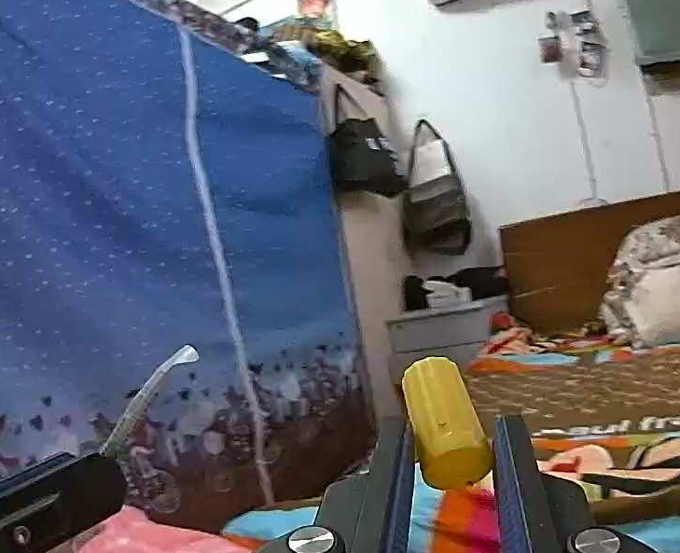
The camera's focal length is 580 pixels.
**In this image, is the spot at (241,450) over 200 cm away from the camera? Reply YES or NO.**
NO.

**In this image, is the spot at (654,310) over 250 cm away from the camera? Reply YES or NO.**
NO.

**In this image, is the small yellow plastic cylinder at (444,425) over 6.3 cm away from the camera? Reply YES or NO.**
YES.

**In this image, is the spot at (417,317) over 99 cm away from the camera? Reply YES or NO.**
YES.

**In this image, is the spot at (44,523) over 16 cm away from the camera? Reply YES or NO.**
NO.

**In this image, is the spot at (451,449) over 20 cm away from the camera? Reply YES or NO.**
NO.

**When you look at this photo, can you tell me which of the two, the spot at (409,308) or the spot at (399,445), is positioned farther away from the camera that took it?**
The spot at (409,308).

**Please determine how far apart the spot at (399,445) and the small yellow plastic cylinder at (444,425) are. Use centimetres.**
Roughly 1.5 cm.

